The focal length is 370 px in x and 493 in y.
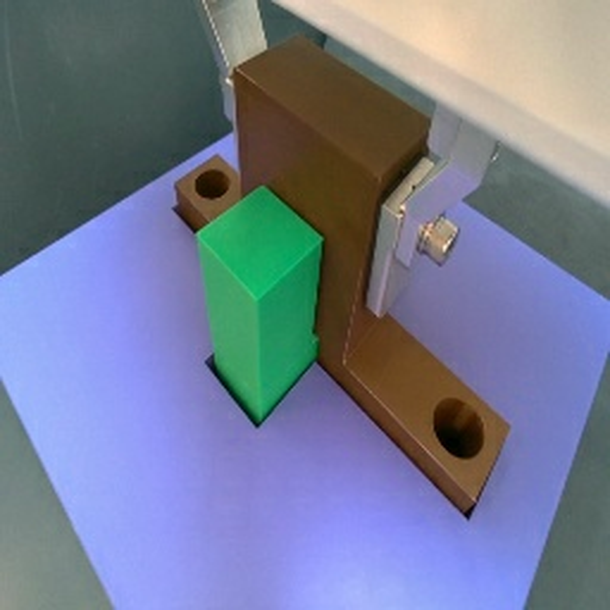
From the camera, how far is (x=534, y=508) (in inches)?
5.40

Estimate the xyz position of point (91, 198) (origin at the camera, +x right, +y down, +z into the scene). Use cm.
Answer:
(-15.0, -5.7, 26.7)

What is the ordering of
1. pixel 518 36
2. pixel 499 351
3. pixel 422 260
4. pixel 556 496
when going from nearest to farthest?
pixel 518 36 → pixel 556 496 → pixel 499 351 → pixel 422 260

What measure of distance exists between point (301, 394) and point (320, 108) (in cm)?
8.5

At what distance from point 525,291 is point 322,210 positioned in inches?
5.29

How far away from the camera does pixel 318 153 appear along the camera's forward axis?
0.362ft

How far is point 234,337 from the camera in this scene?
0.13 meters

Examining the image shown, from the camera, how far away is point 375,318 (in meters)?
0.16

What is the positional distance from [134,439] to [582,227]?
306 mm

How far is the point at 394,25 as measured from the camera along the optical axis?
0.07 metres

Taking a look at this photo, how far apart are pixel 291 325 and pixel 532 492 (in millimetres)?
104

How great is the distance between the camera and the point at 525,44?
6.1 cm

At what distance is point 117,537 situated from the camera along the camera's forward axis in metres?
0.12

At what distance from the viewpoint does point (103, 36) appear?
24.6cm

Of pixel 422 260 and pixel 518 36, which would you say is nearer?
pixel 518 36

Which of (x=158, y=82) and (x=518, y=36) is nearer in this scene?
(x=518, y=36)

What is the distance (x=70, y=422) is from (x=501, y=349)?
0.19 m

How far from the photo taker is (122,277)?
0.591 feet

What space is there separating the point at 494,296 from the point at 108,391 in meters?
0.18

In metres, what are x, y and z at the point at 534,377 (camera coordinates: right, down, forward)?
(0.107, 0.025, 0.167)

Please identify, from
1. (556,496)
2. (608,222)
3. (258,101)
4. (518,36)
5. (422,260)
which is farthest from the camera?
(608,222)

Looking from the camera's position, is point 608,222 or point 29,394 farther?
point 608,222

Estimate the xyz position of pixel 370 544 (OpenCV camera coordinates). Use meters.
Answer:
(0.025, 0.062, 0.128)
